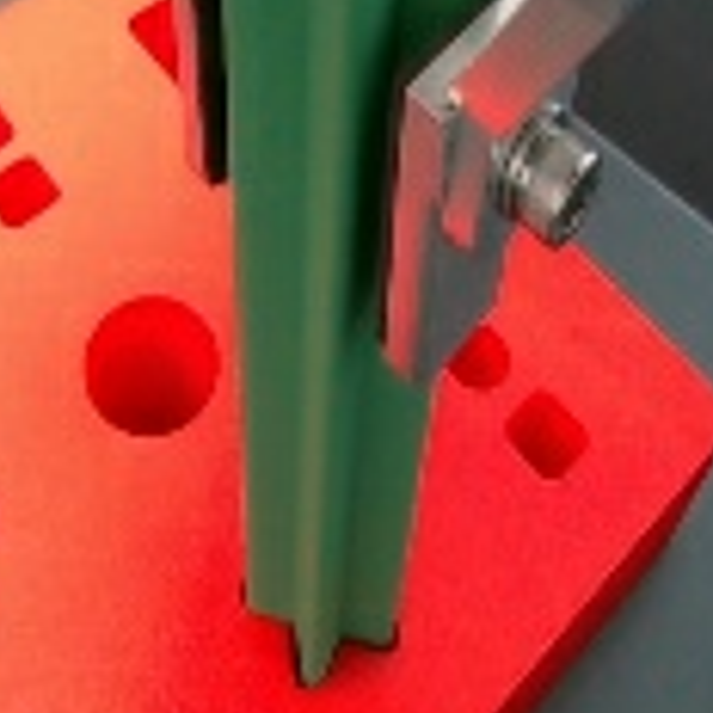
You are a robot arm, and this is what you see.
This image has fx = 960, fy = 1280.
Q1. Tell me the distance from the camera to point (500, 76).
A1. Approximately 11.6 cm

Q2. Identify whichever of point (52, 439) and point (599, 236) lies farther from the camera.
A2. Point (599, 236)

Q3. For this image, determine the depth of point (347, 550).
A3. Approximately 19.9 cm

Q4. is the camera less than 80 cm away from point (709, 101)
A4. Yes

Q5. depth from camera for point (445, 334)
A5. Approximately 14.5 cm

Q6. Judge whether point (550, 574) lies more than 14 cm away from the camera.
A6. Yes

